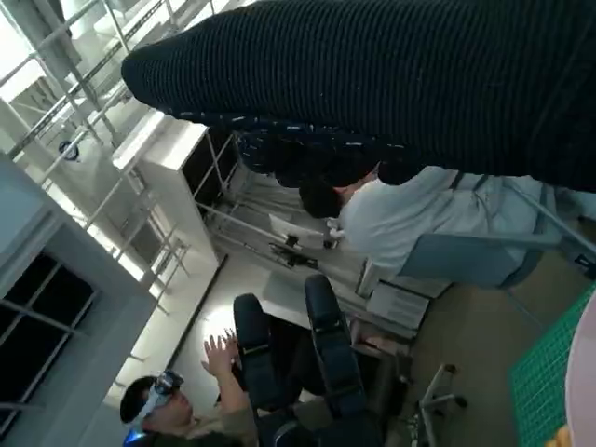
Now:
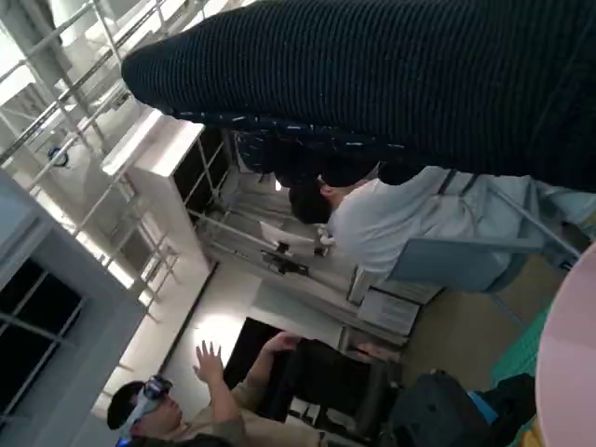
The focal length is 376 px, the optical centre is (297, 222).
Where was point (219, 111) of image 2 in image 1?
on the gripper
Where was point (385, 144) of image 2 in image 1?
on the gripper
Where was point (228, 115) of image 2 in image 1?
on the gripper
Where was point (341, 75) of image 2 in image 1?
moved
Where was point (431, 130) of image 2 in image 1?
on the gripper
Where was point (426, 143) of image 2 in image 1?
on the gripper
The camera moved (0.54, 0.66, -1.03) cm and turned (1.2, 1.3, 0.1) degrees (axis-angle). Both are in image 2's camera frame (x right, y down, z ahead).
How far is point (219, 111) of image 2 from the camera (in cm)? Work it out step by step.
Match in image 1: it moves with the camera, so can't triangulate
Estimated depth: about 8.2 cm
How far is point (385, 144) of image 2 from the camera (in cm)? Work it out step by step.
Match in image 1: it moves with the camera, so can't triangulate
Estimated depth: about 7.3 cm
